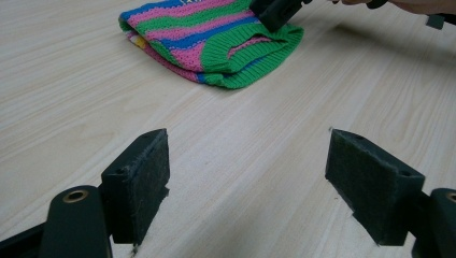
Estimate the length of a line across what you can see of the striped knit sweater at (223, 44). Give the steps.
True span ≈ 17.5 cm
Edges: (134, 44), (298, 44)
Apparent span = 298 - 134 = 164 px
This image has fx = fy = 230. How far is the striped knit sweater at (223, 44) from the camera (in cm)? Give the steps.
Distance = focal length * true span / apparent span = 230 * 17.5 / 164 = 24.5 cm
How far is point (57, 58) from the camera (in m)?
0.21
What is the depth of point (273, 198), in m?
0.15
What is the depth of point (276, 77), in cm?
22.6
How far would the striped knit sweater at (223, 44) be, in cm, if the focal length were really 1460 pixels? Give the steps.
Distance = focal length * true span / apparent span = 1460 * 17.5 / 164 = 155.8 cm
